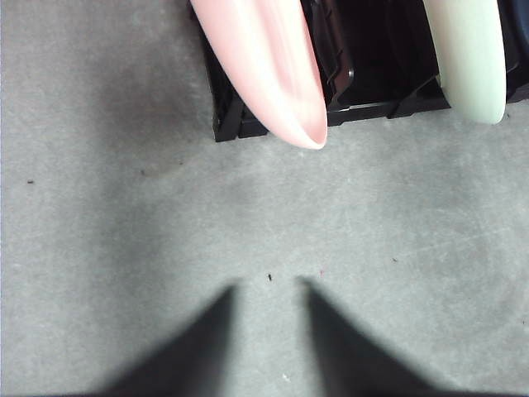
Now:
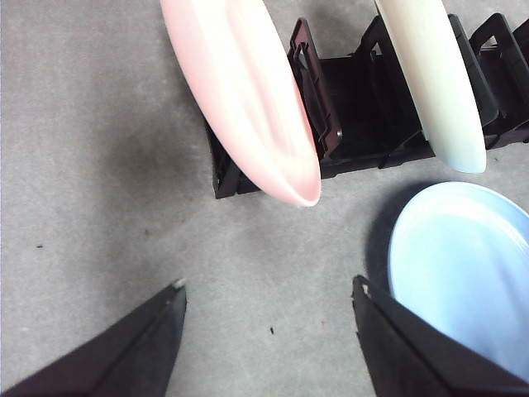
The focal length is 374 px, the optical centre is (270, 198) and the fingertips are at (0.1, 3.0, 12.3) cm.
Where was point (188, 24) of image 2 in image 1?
out of view
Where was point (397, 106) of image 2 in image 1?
[412, 49]
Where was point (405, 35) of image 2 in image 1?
out of view
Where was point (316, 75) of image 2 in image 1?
[329, 8]
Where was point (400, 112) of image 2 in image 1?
[415, 55]
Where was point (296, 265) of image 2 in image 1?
[296, 213]
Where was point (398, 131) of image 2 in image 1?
[411, 78]
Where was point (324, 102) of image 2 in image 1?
[336, 38]
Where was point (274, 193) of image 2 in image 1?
[282, 135]
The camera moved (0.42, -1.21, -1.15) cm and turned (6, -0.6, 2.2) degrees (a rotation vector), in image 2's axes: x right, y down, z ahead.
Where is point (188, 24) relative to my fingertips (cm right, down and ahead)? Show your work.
Match in image 1: out of view, so can't triangulate
Estimated depth ≈ 15.6 cm
Right of the camera = (x − centre x) × depth / focal length = (188 − 270) × 15.6 / 374 = -3.4 cm
Down from the camera = (y − centre y) × depth / focal length = (24 − 198) × 15.6 / 374 = -7.3 cm
Offset = (right, down, depth) − fingertips = (-3.4, -7.3, 15.6) − (0.1, 3.0, 12.3) = (-3.5, -10.3, 3.3) cm
If I closed now, would that point be between the fingertips? no
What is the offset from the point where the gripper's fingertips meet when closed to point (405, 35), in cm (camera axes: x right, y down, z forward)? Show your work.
Match in image 1: out of view, so can't triangulate
Estimated depth ≈ 23.1 cm
Right of the camera ≈ 8.2 cm
Down from the camera ≈ -10.0 cm
Offset = (right, down, depth) − fingertips = (8.2, -10.0, 23.1) − (0.1, 3.0, 12.3) = (8.1, -13.0, 10.8) cm
If I closed now, would that point be between the fingertips? no
